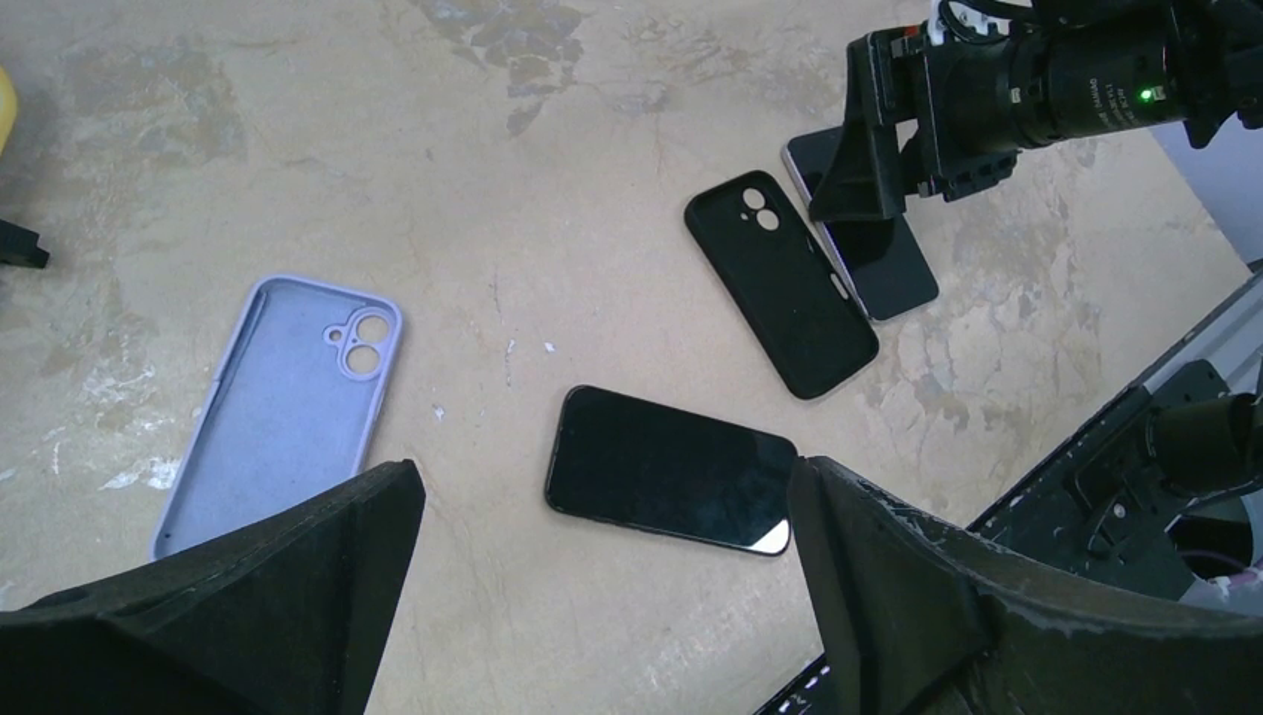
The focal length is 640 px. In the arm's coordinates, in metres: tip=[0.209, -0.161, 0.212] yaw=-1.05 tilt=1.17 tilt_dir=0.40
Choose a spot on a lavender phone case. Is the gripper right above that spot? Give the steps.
Lavender phone case: at (285, 410)
Going straight down, the gripper lands at: (516, 531)
Gap right in the image ≈ -0.117 m
Gap up in the image ≈ 0.054 m
Image right, in the arm's axes = (cos(yaw), sin(yaw)) = (cos(-1.05), sin(-1.05)) = (0.498, -0.867)
Image up, in the arm's axes = (-sin(yaw), cos(yaw)) = (0.867, 0.498)
Move = gap right × image right + gap up × image up = -0.117 × (0.498, -0.867) + 0.054 × (0.867, 0.498) = (-0.011, 0.128) m
New position = tip + move = (0.209, -0.161) + (-0.011, 0.128) = (0.198, -0.033) m
Distance to move = √((-0.011)² + 0.128²) = 0.128 m
Lined up (within 0.02 m)? 0.128 ≥ 0.02, so no
